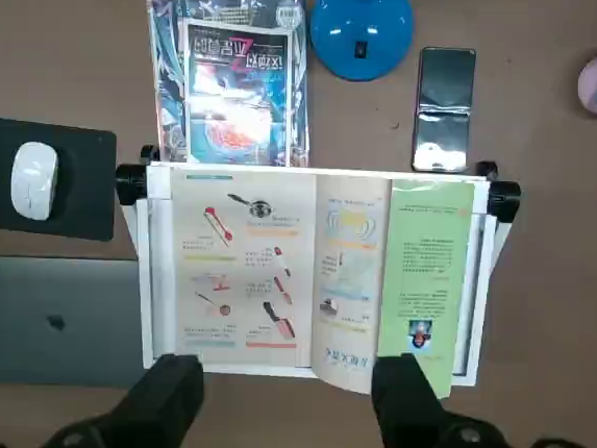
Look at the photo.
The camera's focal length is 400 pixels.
The spot at 41,64 lies at roughly five hundred eighty-six millimetres from the camera.
From the viewpoint of this photo, the spot at 433,239 is four hundred twelve millimetres away.
Of the spot at 290,7 and the book at 322,280, the one nearer the lens is the book at 322,280.
Between the spot at 434,237 and the spot at 6,283, the greater distance from the camera belongs to the spot at 6,283.
